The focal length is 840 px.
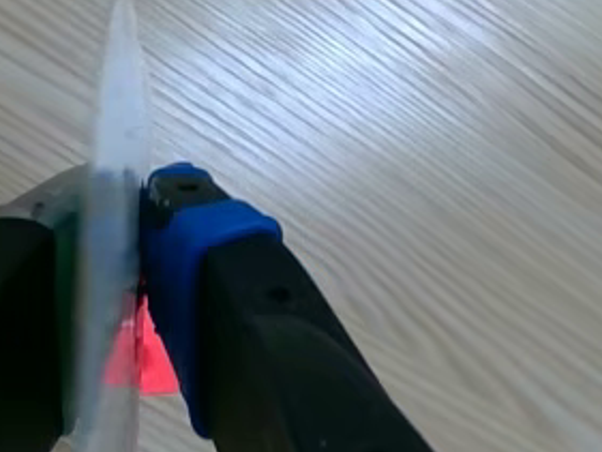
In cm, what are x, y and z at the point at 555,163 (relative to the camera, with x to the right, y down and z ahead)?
(9.2, -2.3, 31.2)

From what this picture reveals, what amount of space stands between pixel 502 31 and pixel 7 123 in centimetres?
17.9

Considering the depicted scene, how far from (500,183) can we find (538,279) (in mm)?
36

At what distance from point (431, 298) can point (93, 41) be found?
0.140 metres

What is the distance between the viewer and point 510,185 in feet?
0.998

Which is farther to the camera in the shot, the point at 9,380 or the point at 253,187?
the point at 253,187

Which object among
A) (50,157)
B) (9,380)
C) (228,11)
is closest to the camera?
(9,380)

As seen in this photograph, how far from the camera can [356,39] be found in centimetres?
28.9

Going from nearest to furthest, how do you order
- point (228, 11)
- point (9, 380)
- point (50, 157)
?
point (9, 380)
point (50, 157)
point (228, 11)

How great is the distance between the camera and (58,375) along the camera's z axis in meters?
0.114

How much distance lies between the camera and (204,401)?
110 mm

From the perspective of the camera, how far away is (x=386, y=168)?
0.287 metres

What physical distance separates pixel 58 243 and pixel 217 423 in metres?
0.031

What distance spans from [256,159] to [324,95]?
3.4 cm

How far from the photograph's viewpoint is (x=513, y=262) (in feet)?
0.989

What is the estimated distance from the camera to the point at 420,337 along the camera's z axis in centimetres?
28.6

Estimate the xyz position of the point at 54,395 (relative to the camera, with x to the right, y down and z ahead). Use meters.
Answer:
(-0.034, 0.023, 0.113)

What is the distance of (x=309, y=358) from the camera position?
0.262 ft

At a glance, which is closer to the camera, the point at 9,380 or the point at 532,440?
the point at 9,380

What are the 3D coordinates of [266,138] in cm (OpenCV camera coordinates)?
(-1.2, -2.9, 27.4)

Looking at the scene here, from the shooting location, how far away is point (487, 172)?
0.988 feet

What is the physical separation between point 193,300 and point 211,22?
0.605 feet
